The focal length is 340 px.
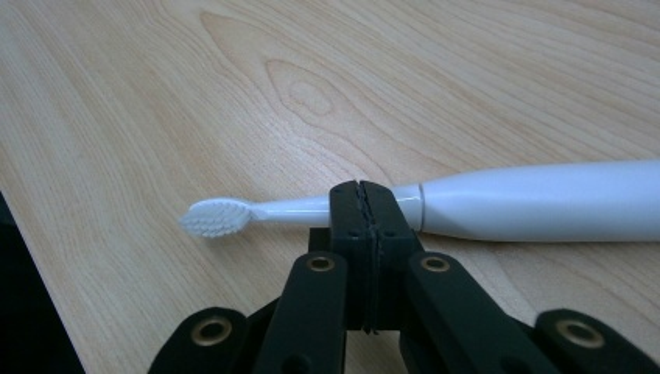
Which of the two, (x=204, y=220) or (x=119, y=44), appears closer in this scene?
(x=204, y=220)

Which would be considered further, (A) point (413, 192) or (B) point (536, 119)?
(B) point (536, 119)

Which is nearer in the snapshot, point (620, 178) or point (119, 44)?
point (620, 178)

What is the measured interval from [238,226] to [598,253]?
0.12 m

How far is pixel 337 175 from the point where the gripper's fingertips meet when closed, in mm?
25

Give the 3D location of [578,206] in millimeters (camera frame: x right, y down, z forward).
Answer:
(75, 6, 101)

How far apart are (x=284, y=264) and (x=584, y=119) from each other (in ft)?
0.42

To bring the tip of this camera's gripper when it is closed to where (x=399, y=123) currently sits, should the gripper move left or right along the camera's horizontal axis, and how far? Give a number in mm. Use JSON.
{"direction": "right", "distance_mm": 20}

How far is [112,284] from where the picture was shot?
0.421 feet

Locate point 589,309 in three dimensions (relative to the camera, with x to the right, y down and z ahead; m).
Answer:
(0.081, 0.038, 0.104)

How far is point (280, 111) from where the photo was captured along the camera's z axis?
15.1 cm

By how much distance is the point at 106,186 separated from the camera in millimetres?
147

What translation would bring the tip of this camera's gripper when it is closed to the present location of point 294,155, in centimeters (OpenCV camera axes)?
(-2.3, -2.0, 2.8)

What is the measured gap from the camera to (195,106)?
0.520 ft

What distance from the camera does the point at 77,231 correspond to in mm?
140

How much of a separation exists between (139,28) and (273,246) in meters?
0.15

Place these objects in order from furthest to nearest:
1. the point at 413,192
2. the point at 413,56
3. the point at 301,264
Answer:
the point at 413,56, the point at 413,192, the point at 301,264

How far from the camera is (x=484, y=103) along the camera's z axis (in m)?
0.14

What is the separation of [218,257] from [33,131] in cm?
12.4

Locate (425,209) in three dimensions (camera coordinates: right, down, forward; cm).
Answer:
(2.7, 0.7, 9.6)

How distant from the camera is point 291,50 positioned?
6.47 inches

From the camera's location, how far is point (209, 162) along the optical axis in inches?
5.71

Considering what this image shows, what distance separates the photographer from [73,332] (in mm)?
123

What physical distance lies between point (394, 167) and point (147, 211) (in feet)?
0.34

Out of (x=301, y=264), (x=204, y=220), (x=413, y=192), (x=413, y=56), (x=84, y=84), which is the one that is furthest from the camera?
(x=84, y=84)

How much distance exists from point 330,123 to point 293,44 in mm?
52

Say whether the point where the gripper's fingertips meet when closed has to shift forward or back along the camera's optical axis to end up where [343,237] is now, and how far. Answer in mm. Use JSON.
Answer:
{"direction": "back", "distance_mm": 35}
